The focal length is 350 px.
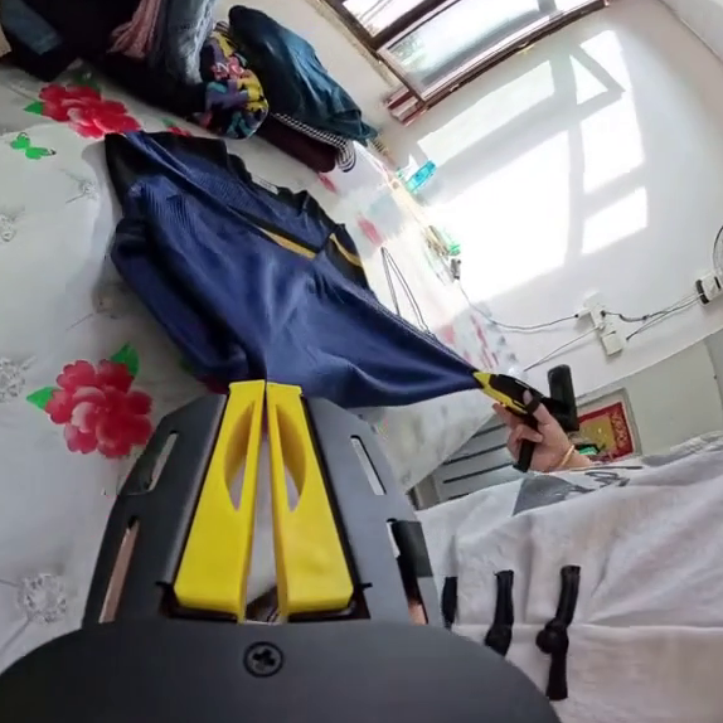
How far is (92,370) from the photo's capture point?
21.4 cm

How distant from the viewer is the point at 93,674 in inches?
1.15

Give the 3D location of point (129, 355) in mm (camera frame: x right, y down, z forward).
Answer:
(-187, -7, 246)

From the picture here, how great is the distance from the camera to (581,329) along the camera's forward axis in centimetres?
185.2

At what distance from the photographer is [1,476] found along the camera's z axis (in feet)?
0.421

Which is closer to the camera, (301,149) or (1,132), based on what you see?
(1,132)

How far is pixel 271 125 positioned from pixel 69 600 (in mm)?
867

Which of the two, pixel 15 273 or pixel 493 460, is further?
pixel 493 460

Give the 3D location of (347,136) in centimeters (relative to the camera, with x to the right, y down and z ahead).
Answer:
(-0.9, -53.7, 76.5)

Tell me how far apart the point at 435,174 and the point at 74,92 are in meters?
2.290

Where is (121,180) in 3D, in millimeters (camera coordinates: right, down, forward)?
(-248, -206, 298)

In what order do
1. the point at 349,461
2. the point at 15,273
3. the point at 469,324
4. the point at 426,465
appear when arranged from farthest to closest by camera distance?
the point at 469,324 → the point at 426,465 → the point at 15,273 → the point at 349,461

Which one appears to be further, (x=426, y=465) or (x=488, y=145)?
(x=488, y=145)

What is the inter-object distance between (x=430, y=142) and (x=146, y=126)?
2.290 m

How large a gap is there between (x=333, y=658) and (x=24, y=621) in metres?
0.213

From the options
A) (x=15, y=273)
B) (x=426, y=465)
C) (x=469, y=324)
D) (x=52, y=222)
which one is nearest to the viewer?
(x=15, y=273)

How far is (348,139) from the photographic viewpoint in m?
0.784

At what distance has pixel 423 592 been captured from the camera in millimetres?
64

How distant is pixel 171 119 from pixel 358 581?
2.172 ft

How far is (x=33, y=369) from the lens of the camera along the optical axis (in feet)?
0.569

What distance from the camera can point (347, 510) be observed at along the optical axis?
7.7 centimetres

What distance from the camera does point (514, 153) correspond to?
1946 mm

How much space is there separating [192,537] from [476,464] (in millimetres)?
2159
